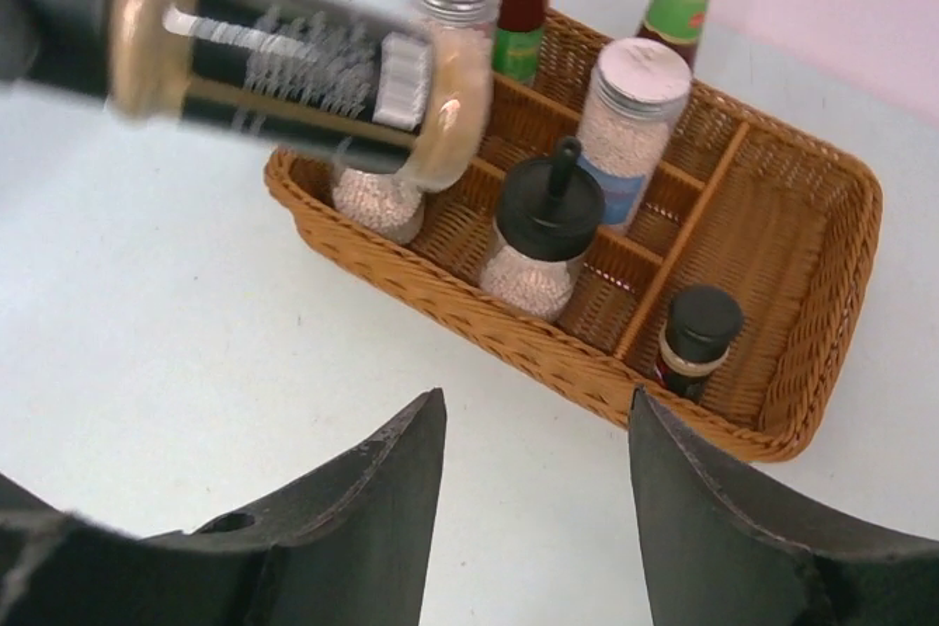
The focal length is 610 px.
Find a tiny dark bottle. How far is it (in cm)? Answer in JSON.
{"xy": [703, 326], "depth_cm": 32.7}
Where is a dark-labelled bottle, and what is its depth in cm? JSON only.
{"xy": [682, 28], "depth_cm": 40.1}
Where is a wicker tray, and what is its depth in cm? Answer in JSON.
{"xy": [757, 223], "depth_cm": 51.4}
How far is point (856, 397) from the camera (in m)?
0.46
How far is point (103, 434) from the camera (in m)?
0.36
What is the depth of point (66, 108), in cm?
47.1
